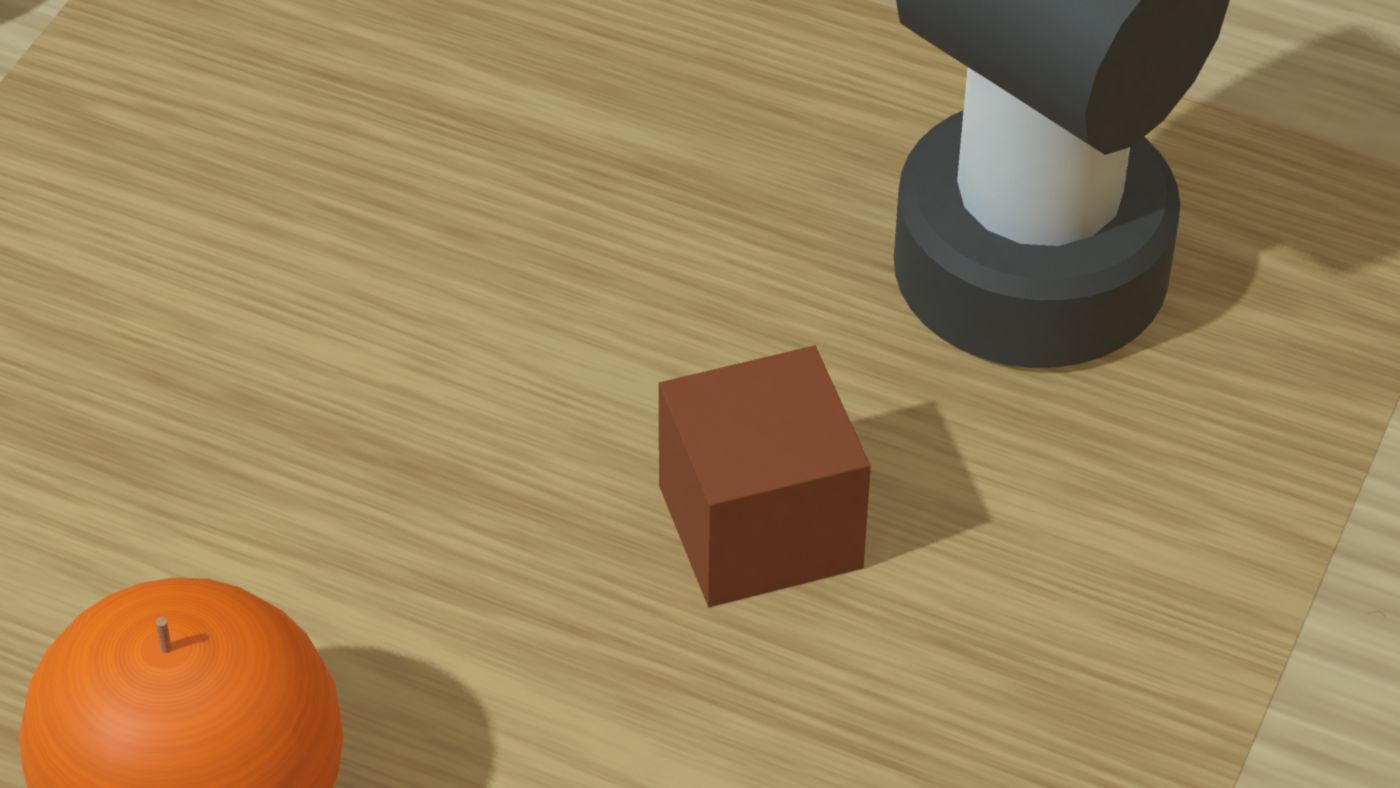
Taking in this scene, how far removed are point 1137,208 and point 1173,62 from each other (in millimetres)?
62

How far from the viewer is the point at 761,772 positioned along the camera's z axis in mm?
857

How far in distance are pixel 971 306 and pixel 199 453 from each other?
0.208m

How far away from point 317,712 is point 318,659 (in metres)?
0.016

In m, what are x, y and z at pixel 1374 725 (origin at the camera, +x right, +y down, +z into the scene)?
(0.167, 0.082, 0.868)

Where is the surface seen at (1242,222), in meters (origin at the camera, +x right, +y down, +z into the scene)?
(0.152, -0.048, 0.979)

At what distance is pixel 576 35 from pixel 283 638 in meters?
0.278

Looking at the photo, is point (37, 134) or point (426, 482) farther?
point (37, 134)

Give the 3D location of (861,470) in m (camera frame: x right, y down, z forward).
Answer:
(0.040, 0.019, 0.867)

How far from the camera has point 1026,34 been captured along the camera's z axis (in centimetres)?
86.2

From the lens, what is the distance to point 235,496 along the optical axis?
91.2cm

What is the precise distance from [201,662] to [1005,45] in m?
0.251

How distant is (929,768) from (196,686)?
7.29 inches

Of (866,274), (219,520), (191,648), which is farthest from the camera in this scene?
(866,274)

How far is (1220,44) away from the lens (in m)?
1.027

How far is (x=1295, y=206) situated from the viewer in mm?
984

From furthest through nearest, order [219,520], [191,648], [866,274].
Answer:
[866,274] → [219,520] → [191,648]

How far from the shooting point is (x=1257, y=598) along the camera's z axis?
893mm

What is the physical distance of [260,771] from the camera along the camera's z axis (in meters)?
0.791

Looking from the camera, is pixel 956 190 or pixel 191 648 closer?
pixel 191 648

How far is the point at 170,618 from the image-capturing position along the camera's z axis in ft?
2.629

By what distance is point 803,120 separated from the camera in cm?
100.4
